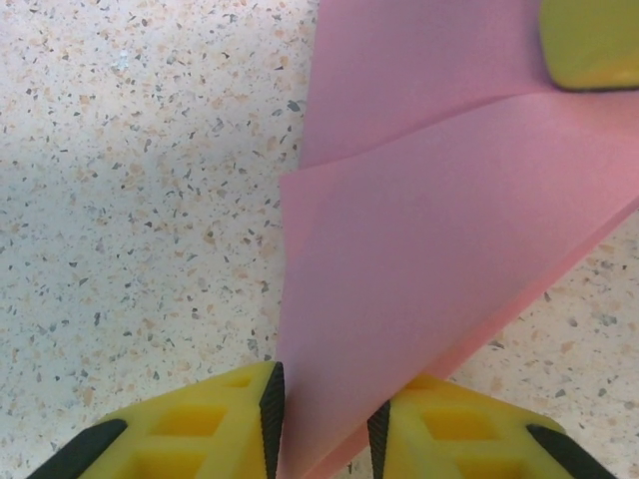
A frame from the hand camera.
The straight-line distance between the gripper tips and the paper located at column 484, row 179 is 6.7 cm.
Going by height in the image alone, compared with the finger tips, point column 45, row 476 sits lower.
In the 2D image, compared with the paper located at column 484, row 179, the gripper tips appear lower.
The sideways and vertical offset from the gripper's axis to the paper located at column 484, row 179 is 4.3 cm to the right and 4.0 cm up.
